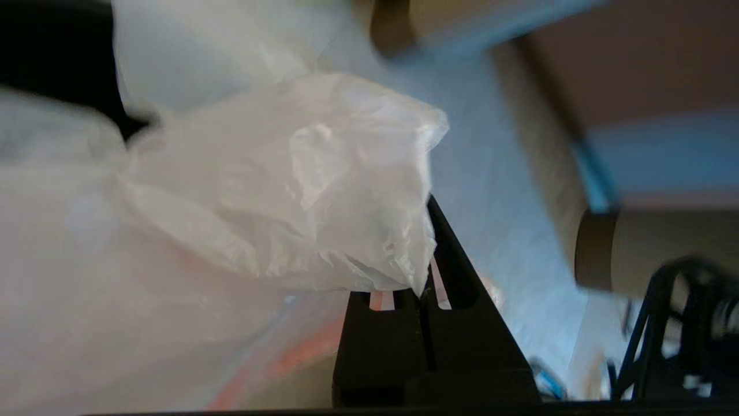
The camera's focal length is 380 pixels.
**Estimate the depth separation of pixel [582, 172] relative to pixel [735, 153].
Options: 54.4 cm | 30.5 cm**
30.5 cm

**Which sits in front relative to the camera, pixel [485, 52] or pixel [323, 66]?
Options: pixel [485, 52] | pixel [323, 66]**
pixel [323, 66]

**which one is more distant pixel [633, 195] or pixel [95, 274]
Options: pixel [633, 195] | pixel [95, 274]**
pixel [633, 195]

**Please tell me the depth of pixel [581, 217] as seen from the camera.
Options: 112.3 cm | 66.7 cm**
112.3 cm

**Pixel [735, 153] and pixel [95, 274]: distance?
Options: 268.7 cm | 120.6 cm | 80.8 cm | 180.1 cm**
120.6 cm

